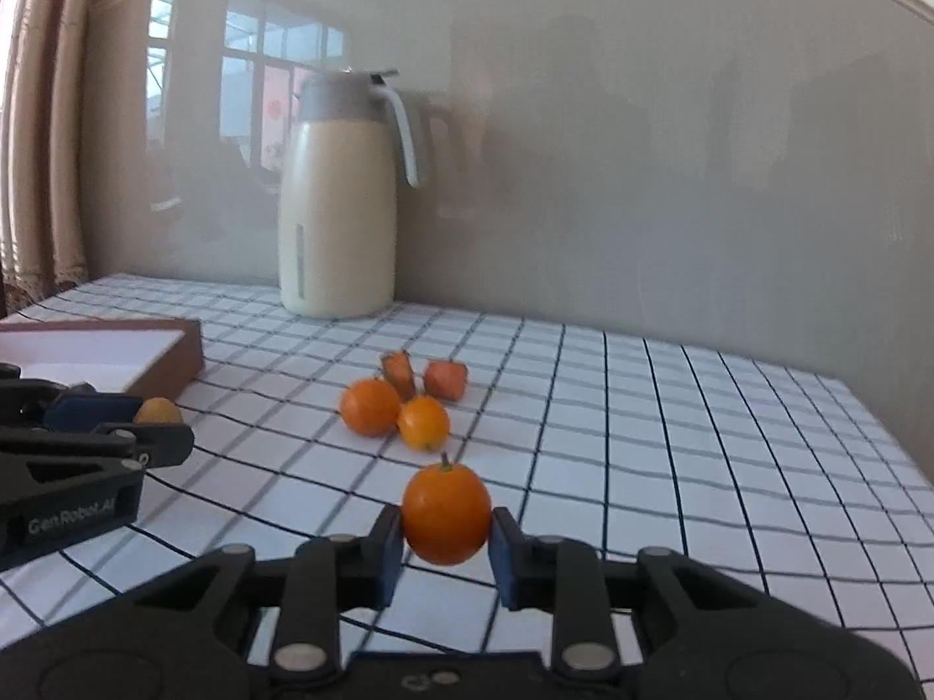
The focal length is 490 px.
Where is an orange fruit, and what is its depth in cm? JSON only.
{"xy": [445, 508], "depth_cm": 13.9}
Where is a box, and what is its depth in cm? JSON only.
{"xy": [131, 357], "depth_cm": 38.7}
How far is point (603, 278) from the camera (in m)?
0.54
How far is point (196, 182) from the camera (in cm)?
62.2
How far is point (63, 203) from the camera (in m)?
0.62
